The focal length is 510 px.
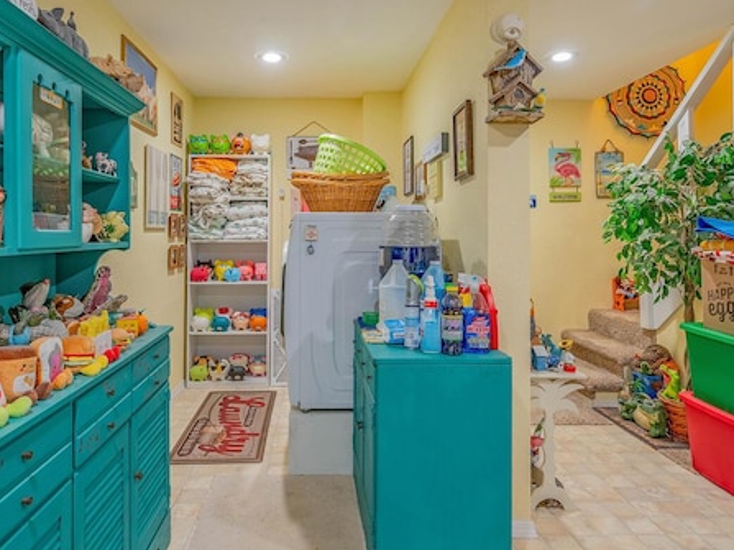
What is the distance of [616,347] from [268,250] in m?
2.98

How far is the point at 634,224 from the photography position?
136 inches

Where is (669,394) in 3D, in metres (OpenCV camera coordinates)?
(1.97, 0.78, 3.61)

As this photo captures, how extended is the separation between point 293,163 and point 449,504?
135 inches

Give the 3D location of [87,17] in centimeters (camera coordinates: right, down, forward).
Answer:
(-142, -131, 240)

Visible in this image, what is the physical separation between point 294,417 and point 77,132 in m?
1.87

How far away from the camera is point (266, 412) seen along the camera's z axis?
384cm

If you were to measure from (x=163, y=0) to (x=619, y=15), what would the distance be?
8.47ft

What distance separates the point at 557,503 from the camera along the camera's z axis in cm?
268

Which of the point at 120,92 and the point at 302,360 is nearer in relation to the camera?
the point at 120,92

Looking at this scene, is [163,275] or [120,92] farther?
[163,275]

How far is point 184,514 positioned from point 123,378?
1093 mm

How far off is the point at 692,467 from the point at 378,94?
3.51 m

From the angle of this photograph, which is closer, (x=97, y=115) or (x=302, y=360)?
(x=97, y=115)

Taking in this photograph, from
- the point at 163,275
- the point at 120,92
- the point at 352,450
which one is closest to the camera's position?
the point at 120,92

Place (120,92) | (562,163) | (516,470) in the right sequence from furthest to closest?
(562,163)
(516,470)
(120,92)

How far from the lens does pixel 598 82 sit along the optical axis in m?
4.36

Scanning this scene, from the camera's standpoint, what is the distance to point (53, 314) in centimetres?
166

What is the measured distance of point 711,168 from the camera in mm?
3126

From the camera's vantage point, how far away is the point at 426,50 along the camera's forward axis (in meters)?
3.47

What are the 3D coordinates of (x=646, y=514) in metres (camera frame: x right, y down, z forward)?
(1.33, 1.15, 2.65)

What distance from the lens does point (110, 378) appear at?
1.59m

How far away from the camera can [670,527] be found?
2544mm
